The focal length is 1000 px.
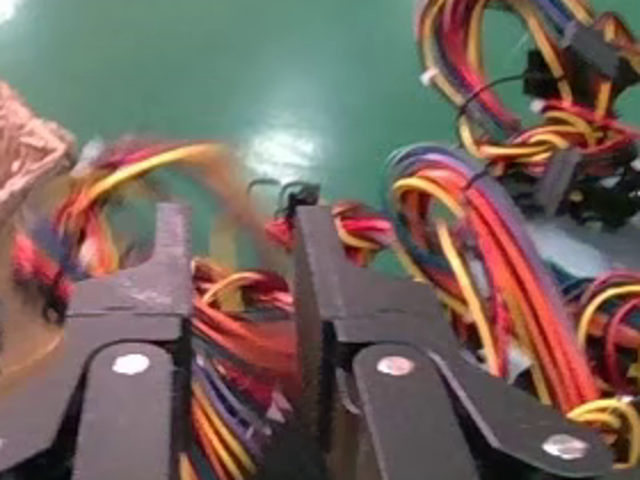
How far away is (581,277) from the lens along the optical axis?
38.9cm

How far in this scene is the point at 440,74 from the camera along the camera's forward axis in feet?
1.41

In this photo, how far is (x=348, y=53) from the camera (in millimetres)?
2306

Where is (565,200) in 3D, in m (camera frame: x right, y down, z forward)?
(0.091, -0.015, 0.392)

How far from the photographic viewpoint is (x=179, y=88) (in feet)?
7.08

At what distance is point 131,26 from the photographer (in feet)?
7.52

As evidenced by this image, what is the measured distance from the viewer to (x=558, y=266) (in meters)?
0.39

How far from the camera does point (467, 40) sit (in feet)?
1.44

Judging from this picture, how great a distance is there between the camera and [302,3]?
2.42m

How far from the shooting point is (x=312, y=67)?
88.89 inches
